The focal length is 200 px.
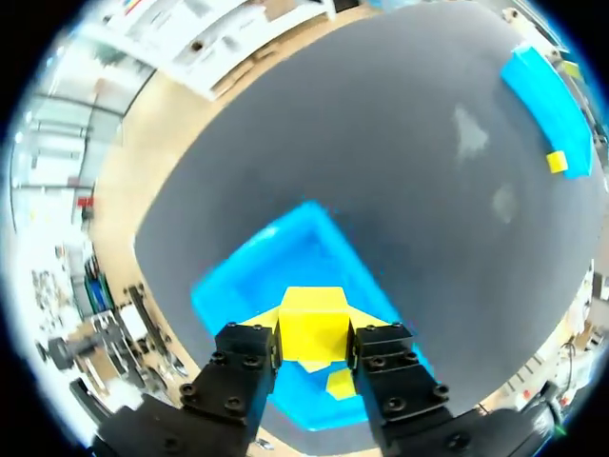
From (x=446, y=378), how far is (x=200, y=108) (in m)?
1.775

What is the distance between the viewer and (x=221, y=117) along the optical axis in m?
0.238

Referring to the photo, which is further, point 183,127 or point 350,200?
point 183,127

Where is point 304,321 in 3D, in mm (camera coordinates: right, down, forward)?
(-4, 44, 92)

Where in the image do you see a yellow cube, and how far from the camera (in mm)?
(311, 322), 92 mm

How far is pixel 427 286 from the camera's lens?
0.192 meters

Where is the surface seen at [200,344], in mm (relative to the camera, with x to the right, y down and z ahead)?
(-201, 198, 274)

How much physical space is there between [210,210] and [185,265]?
0.339ft

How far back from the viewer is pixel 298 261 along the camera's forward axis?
8.70 inches

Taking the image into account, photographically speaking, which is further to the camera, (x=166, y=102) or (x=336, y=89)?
(x=166, y=102)

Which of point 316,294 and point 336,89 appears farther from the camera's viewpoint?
point 336,89

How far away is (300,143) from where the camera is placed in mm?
215

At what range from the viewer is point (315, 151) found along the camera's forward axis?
0.212 meters

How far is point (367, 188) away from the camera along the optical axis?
0.202 meters

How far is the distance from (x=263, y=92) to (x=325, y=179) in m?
0.160

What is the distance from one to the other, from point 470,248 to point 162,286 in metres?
0.481

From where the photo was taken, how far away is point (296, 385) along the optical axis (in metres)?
0.207

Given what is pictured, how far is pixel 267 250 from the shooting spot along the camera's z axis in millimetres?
186
